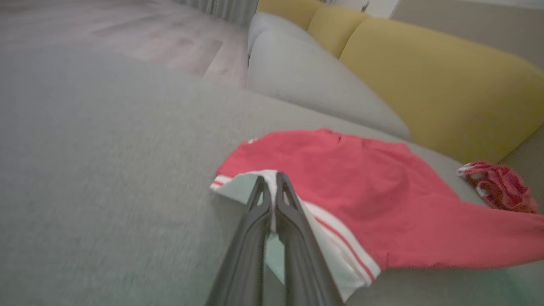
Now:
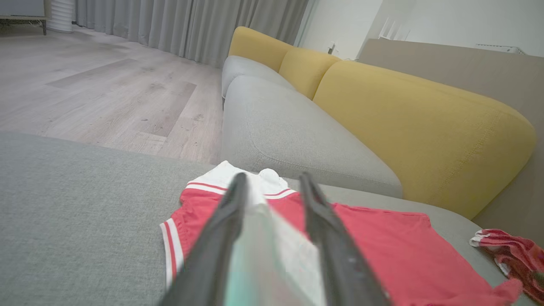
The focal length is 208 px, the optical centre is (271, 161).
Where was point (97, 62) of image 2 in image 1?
[131, 15]
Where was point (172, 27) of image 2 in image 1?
out of view
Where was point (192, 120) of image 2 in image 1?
[219, 73]
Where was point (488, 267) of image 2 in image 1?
[467, 191]
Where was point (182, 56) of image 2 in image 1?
[210, 12]
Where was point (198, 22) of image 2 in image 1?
out of view
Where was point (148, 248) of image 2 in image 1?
[198, 110]
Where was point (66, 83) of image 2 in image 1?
[106, 33]
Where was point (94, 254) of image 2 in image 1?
[166, 106]
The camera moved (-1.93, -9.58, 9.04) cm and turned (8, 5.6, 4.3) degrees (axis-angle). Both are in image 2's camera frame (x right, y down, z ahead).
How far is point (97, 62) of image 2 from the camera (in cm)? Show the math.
Match in image 1: (131, 15)
Lens distortion: too large to triangulate
Depth ~ 165.0 cm
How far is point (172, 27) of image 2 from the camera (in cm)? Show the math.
Match in image 1: out of view, so can't triangulate
Depth ~ 289.3 cm
